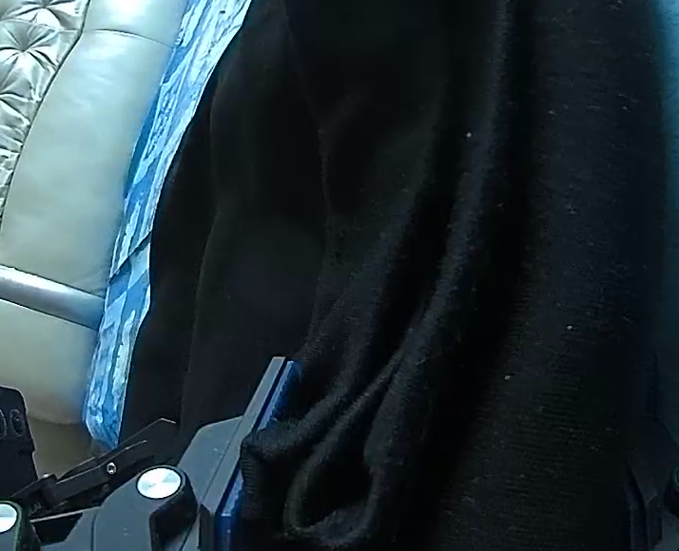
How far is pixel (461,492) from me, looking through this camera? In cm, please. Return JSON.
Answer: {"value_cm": 8.4}
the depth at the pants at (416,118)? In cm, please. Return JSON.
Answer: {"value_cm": 10.3}
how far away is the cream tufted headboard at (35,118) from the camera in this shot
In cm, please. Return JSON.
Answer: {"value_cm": 114.3}
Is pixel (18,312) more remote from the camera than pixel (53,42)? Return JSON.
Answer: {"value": false}
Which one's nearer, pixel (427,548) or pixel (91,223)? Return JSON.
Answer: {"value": "pixel (427,548)"}
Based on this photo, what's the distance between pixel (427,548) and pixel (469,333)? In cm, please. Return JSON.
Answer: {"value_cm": 3.6}
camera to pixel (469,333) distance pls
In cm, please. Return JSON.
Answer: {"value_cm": 8.7}
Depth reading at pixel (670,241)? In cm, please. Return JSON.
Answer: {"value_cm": 9.6}
